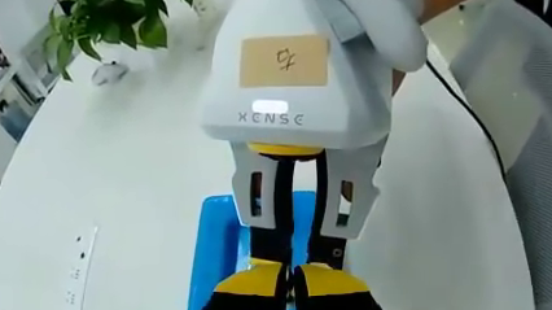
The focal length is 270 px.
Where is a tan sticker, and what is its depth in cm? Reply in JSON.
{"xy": [274, 61], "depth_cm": 7.6}
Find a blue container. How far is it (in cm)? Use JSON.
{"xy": [222, 249], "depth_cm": 27.8}
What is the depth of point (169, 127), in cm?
43.4
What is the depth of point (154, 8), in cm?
44.3
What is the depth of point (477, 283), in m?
0.205
